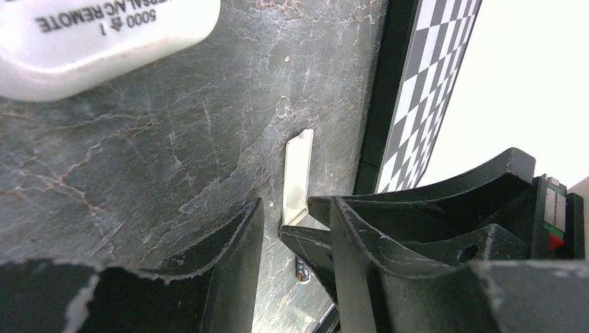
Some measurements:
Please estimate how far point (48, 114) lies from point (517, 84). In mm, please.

Around 591 mm.

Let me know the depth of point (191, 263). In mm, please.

Estimated at 73 mm.

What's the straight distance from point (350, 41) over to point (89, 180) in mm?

Best guess: 149 mm.

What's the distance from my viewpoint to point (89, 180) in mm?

79 mm or so.

